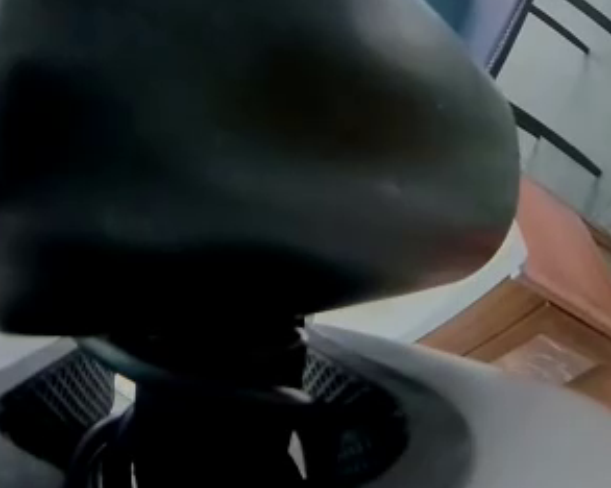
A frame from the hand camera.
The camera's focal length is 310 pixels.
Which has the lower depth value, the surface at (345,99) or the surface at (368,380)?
the surface at (345,99)
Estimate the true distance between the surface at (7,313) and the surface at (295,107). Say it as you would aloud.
eight centimetres
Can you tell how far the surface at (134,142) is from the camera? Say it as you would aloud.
five centimetres
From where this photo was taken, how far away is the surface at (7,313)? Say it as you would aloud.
five centimetres
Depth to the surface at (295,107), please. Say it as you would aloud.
six centimetres
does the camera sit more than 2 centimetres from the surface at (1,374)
yep
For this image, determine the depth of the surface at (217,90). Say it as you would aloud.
five centimetres
